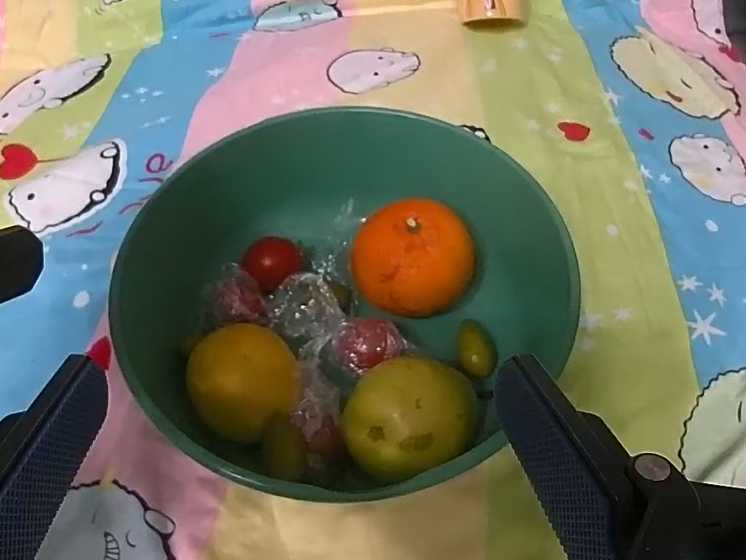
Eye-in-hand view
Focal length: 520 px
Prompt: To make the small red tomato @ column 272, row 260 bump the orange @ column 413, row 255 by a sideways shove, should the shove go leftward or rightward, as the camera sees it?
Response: Rightward

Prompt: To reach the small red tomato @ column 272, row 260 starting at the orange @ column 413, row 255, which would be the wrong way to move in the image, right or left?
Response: Right

